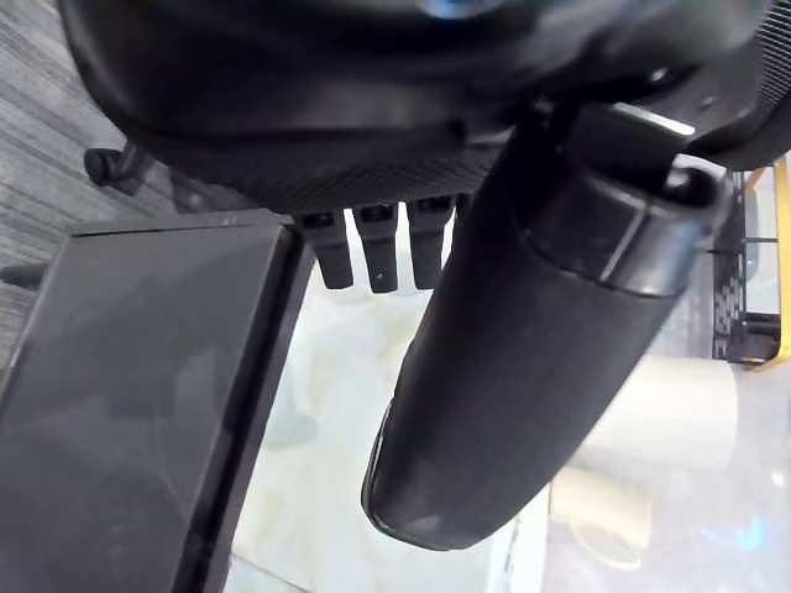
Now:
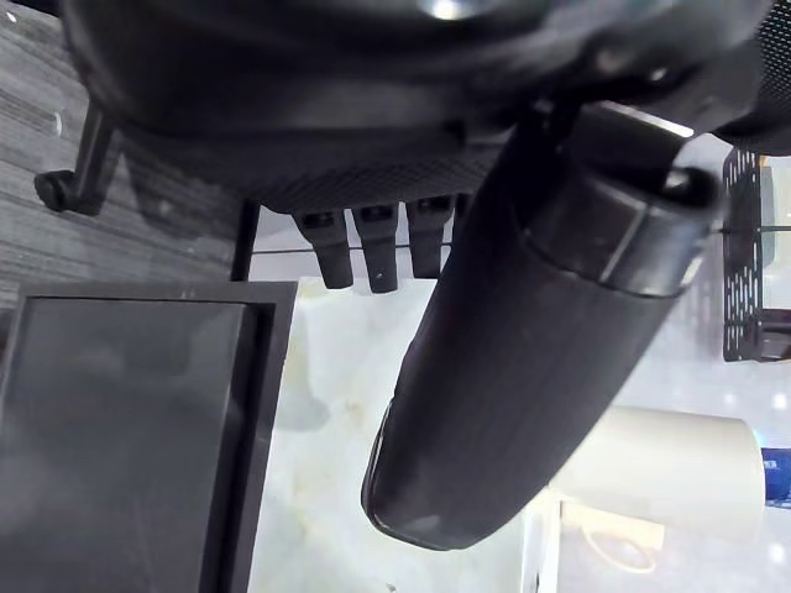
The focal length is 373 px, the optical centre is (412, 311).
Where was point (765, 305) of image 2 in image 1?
[750, 309]
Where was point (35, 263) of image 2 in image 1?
[71, 228]
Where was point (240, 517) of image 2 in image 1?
[258, 396]
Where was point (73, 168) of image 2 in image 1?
[121, 149]
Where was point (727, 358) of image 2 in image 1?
[716, 358]
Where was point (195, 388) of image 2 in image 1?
[227, 295]
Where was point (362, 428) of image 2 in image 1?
[379, 311]
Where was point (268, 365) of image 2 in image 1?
[297, 271]
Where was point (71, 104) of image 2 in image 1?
hidden
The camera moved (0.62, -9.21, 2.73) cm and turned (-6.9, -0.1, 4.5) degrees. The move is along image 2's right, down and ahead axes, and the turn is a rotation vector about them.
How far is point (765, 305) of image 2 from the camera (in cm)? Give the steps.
Match in image 1: (750, 309)
Lens distortion: small
With the camera's turn undone = (750, 309) rotated by (6.9, 0.1, -4.5) degrees = (752, 237)
Parallax in y = 237 - 305 = -68 px
Pixels from centre = 237 - 311 = -74 px
Depth = (focal length * move down - pixels from centre * move ahead) / parallax = (373 * (-9.21) - (-74) * 2.73) / (-68) = (-3435.33 - (-202.02)) / (-68) = -3233.31 / (-68) = 47.5 cm
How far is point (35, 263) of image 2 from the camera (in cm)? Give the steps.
Match in image 1: (71, 228)
Lens distortion: small
With the camera's turn undone = (71, 228) rotated by (6.9, 0.1, -4.5) degrees = (54, 208)
Parallax in y = 208 - 263 = -55 px
Pixels from centre = 208 - 311 = -103 px
Depth = (focal length * move down - pixels from centre * move ahead) / parallax = (373 * (-9.21) - (-103) * 2.73) / (-55) = (-3435.33 - (-281.19)) / (-55) = -3154.14 / (-55) = 57.3 cm
